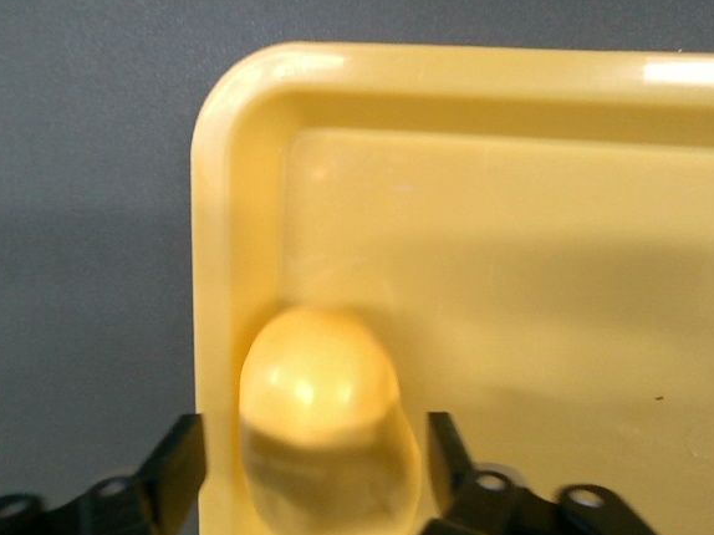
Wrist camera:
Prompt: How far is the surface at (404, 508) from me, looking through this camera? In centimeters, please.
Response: The depth is 16.7 cm.

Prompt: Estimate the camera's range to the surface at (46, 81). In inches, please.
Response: The surface at (46, 81) sits about 7.6 in away.

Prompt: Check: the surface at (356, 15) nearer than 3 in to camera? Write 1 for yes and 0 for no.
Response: 0

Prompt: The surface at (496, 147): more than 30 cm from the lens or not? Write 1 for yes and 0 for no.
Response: 0

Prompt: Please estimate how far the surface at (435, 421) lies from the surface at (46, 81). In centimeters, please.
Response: Close to 19.9 cm.

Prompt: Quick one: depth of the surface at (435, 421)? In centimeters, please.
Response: Maybe 14.7 cm.

